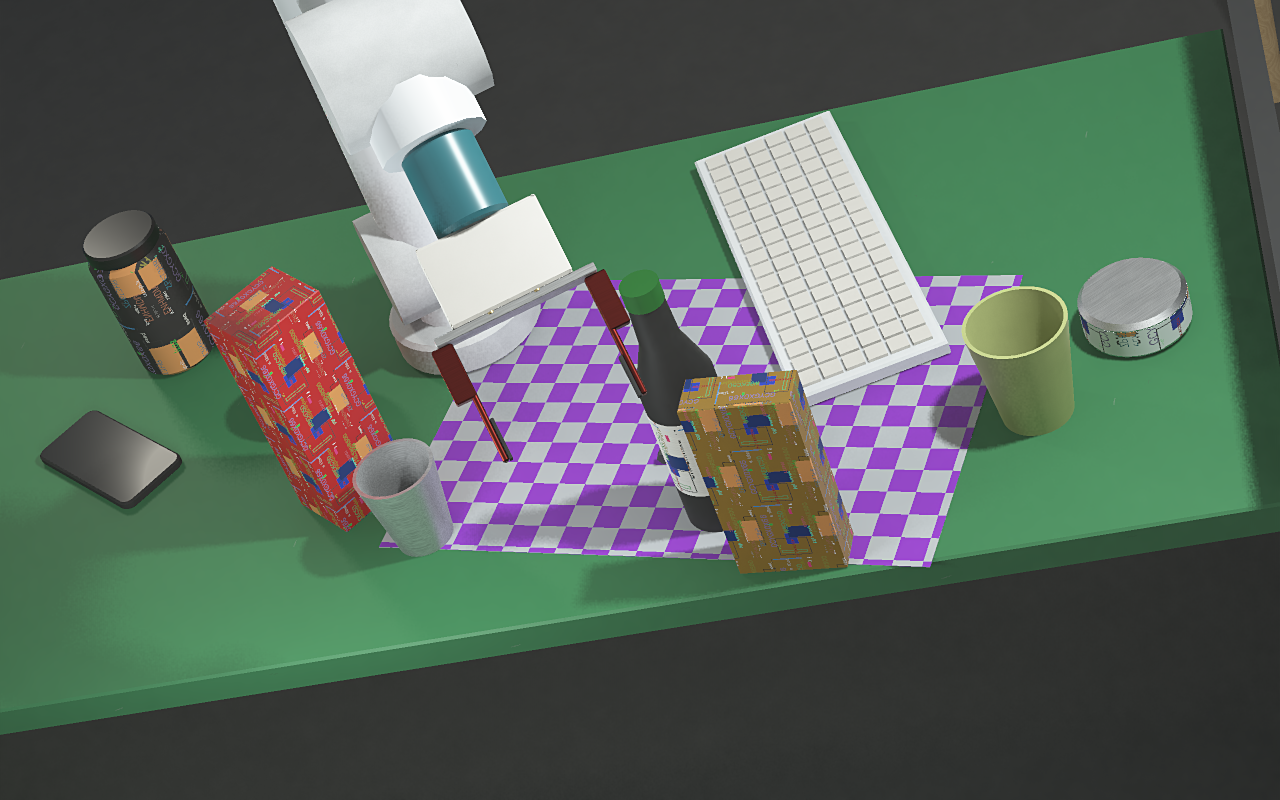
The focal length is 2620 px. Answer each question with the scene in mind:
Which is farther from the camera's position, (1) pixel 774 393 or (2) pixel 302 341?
(2) pixel 302 341

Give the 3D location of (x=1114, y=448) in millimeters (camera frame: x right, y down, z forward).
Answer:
(355, 36, 1958)

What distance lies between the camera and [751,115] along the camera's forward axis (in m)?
3.475

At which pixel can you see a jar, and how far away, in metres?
(149, 292), 2.313 metres

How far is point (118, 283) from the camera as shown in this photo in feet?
7.554

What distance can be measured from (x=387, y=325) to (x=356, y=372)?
247mm

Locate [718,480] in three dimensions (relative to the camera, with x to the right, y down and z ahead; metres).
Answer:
(0.057, 0.059, 1.909)

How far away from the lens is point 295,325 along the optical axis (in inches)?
80.24

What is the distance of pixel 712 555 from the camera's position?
6.565 ft

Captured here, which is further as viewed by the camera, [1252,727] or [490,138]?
[490,138]

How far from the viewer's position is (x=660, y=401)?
1931 mm

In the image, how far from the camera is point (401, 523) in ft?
6.779

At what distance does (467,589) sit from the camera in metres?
2.055

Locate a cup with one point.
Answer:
(1024, 357)

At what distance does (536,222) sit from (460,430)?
0.495 metres

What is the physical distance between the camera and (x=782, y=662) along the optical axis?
2.740 meters

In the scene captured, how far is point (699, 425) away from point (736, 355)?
0.300m

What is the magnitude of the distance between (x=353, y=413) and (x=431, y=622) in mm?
189

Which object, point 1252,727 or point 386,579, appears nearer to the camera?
point 386,579
